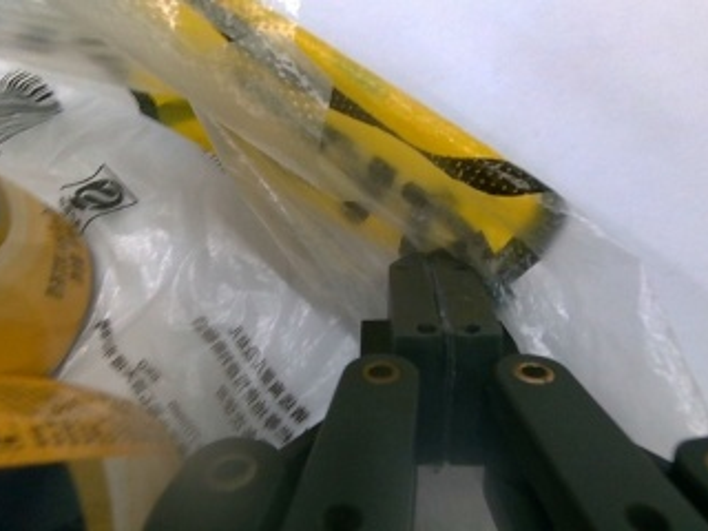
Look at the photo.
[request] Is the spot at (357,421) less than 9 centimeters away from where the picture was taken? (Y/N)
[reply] Y.
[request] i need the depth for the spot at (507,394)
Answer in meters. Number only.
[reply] 0.065
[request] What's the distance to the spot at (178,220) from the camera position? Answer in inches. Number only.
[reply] 4.5
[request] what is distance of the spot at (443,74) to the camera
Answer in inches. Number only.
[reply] 5.5
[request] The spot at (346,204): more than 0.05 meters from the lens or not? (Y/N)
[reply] Y.
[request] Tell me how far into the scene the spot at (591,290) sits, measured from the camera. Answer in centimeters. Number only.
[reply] 9.3
